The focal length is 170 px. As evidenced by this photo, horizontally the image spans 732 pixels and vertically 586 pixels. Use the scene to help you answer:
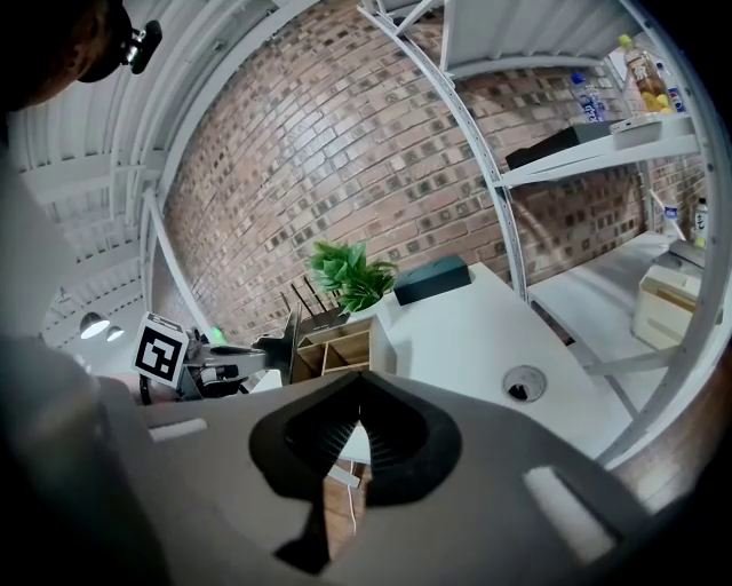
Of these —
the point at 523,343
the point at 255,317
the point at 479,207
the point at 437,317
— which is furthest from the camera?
the point at 255,317

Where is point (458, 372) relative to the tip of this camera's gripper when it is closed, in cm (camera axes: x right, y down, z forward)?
(16.0, 8.4, 14.2)

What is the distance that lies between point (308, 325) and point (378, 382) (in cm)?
65.1

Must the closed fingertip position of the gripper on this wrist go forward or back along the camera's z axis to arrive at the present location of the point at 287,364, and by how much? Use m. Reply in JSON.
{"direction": "forward", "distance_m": 0.149}

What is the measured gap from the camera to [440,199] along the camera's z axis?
0.530m

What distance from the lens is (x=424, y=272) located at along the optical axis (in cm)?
54.5

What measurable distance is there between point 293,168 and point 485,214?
0.776 meters

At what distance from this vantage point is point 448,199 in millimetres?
521

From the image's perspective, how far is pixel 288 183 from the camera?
65.2cm

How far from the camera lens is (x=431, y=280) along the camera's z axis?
1.646ft

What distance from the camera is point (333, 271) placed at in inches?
15.76

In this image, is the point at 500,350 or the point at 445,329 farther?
the point at 445,329

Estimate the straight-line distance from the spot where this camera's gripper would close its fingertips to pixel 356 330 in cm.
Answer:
24.8

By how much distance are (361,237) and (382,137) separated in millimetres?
378

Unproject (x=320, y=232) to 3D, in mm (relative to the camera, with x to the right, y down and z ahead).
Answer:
(-190, -240, 706)

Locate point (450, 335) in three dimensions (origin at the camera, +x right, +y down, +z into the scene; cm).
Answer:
(17.7, 9.8, 33.5)

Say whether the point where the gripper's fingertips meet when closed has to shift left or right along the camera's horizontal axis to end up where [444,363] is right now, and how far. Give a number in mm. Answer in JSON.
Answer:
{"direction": "right", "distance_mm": 149}

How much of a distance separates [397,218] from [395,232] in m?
0.055

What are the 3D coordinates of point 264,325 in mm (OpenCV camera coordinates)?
(-691, 251, 1078)

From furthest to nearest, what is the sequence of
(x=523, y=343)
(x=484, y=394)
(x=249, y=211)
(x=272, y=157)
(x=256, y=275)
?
(x=256, y=275) → (x=249, y=211) → (x=272, y=157) → (x=523, y=343) → (x=484, y=394)

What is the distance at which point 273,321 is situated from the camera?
1024 millimetres

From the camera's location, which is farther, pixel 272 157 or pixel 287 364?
pixel 272 157

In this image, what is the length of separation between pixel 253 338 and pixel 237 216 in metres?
0.904

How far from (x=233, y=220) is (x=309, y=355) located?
0.948m

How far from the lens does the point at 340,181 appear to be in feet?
1.961

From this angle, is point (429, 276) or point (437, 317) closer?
point (437, 317)

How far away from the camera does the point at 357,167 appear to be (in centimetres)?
56.1
